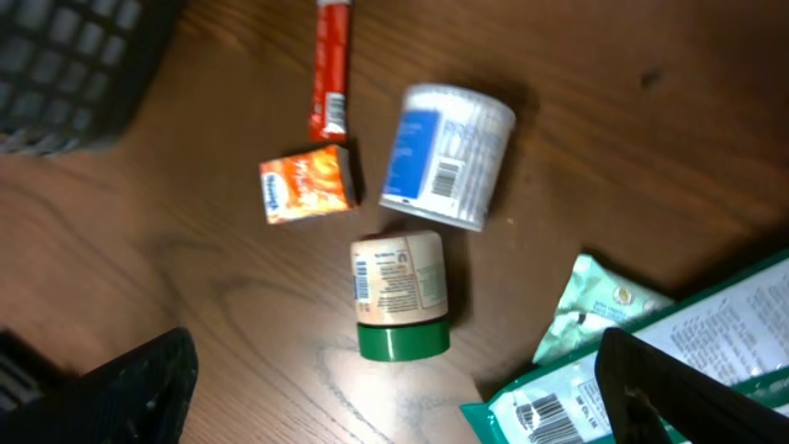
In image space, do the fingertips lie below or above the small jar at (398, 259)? Below.
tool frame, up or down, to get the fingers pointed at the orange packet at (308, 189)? Down.
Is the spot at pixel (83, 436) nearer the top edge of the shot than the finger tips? No.
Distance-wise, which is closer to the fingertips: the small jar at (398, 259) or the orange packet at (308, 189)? The small jar.
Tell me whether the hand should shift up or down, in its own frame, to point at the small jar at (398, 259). Down.
